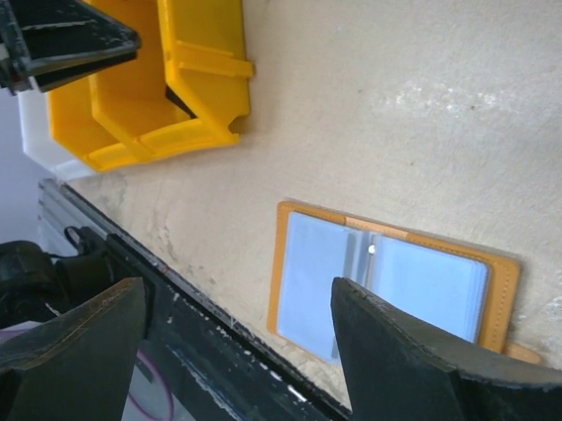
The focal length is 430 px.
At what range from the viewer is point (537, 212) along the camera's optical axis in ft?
0.688

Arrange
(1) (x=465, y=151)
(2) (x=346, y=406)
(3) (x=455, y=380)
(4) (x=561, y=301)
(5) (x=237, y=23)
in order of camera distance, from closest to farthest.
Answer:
(3) (x=455, y=380) < (4) (x=561, y=301) < (1) (x=465, y=151) < (2) (x=346, y=406) < (5) (x=237, y=23)

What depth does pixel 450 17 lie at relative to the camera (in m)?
0.229

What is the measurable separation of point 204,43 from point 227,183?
0.116 metres

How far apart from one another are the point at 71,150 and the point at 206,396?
291 mm

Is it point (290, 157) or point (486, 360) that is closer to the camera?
point (486, 360)

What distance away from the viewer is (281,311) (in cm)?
32.1

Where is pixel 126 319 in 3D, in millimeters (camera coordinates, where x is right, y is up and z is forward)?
(-44, -31, 118)

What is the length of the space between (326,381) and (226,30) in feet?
0.871

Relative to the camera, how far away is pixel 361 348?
11.2 centimetres

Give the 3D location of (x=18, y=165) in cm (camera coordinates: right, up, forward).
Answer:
(-43.2, 7.3, 66.7)

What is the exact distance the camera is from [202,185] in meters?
0.390

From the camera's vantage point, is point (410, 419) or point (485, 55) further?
point (485, 55)

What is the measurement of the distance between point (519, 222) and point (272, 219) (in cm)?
16.7

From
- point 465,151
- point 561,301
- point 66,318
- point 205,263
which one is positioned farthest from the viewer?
point 205,263

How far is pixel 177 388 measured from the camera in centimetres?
43.8

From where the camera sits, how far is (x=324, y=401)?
31.6cm

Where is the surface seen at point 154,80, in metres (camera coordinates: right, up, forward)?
(-0.117, 0.119, 0.387)

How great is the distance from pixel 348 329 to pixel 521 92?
0.504 ft

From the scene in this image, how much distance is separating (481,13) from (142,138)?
26.5cm

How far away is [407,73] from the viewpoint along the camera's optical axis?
247 millimetres

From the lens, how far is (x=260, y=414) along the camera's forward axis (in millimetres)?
352

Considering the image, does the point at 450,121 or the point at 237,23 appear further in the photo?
the point at 237,23
